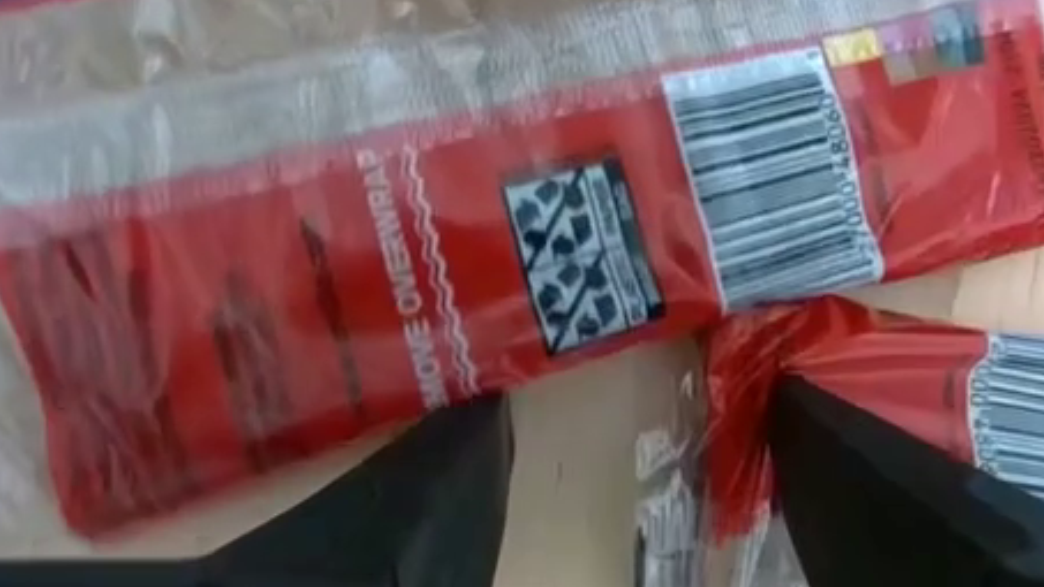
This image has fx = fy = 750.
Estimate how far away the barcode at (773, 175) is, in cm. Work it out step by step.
Actual size ~ 3.4 cm
Endpoints: (744, 63), (804, 295)
Apparent size = sqrt((804 - 744)**2 + (295 - 63)**2) = 240 px
Depth = focal length * actual size / apparent size = 750 * 3.4 / 240 = 10.6 cm
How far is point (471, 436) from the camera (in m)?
0.08
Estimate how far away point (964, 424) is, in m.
0.11
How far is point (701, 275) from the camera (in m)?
0.10
